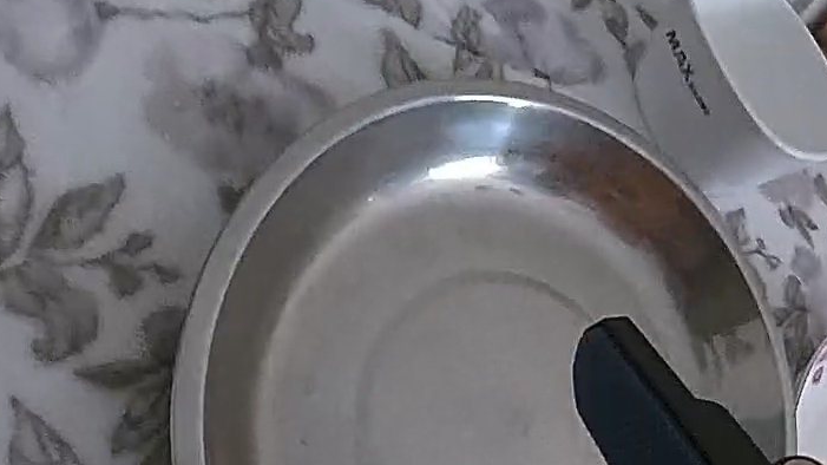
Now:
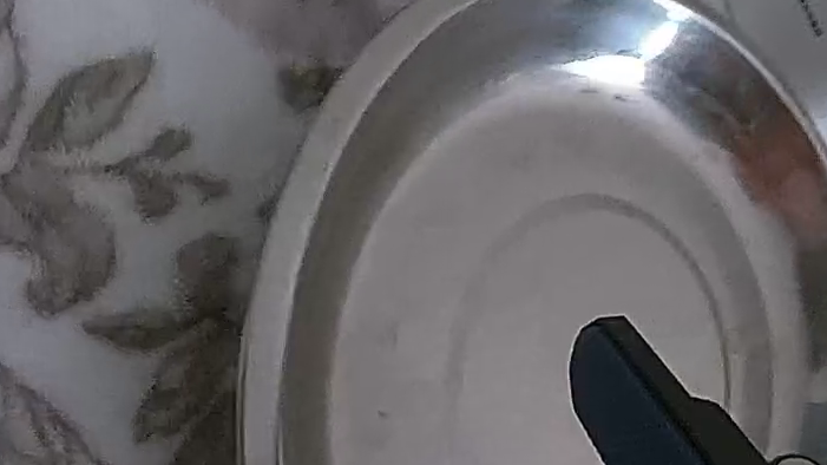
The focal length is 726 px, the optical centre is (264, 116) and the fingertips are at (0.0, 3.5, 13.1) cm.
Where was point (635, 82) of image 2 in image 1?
[527, 177]
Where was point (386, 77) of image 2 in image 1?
[284, 187]
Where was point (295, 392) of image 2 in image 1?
[221, 425]
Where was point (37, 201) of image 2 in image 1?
[41, 284]
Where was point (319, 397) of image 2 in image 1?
[246, 429]
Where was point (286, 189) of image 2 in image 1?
[204, 274]
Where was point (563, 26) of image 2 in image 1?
[453, 138]
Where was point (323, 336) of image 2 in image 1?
[248, 383]
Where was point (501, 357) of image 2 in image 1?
[406, 400]
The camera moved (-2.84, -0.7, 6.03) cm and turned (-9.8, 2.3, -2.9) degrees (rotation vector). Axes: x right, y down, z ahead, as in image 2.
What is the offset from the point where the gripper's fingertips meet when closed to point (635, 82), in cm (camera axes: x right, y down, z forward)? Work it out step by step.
In image 1: (527, 177)
Lens distortion: too large to triangulate
Depth by eye ≈ 21.0 cm
Right of the camera ≈ 11.8 cm
Down from the camera ≈ -1.1 cm
From the fingertips = (right, down, depth) - fingertips = (11.8, -1.1, 21.0) - (0.0, 3.5, 13.1) = (11.8, -4.6, 7.9) cm
Between the fingers? no
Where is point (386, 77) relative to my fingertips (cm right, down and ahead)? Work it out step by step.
In image 1: (284, 187)
Lens distortion: small
Corrected for the turn = (284, 187) rotated by (9.8, -2.3, 2.9) degrees = (254, 63)
Parallax in x = 254 - 386 = -132 px
Pixels from centre = 254 - 264 = -10 px
Depth = (focal length * move right - pixels from centre * move ahead) / parallax = (726 * (-2.84) - (-10) * 6.03) / (-132) = (-2061.84 - (-60.3)) / (-132) = -2001.54 / (-132) = 15.2 cm
Right of the camera = (x - centre x) * depth / focal length = (386 - 264) * 15.2 / 726 = 2.6 cm
Down from the camera = (y - centre y) * depth / focal length = (77 - 116) * 15.2 / 726 = -0.8 cm
From the fingertips = (right, down, depth) - fingertips = (2.6, -0.8, 15.2) - (0.0, 3.5, 13.1) = (2.6, -4.3, 2.1) cm
Between the fingers? no
